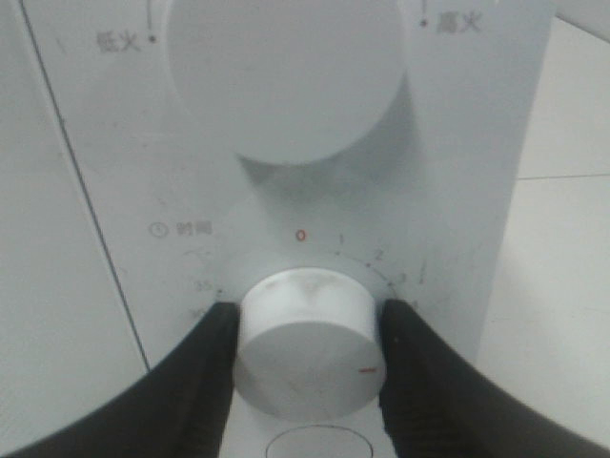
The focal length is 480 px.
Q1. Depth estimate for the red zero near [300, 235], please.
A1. 11.1 centimetres or so.

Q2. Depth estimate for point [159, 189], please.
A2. 10.4 centimetres or so.

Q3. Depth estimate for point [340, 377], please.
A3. 11.0 centimetres or so.

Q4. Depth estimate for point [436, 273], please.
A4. 11.7 centimetres or so.

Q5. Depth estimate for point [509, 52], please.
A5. 8.9 centimetres or so.

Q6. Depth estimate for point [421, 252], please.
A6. 11.4 centimetres or so.

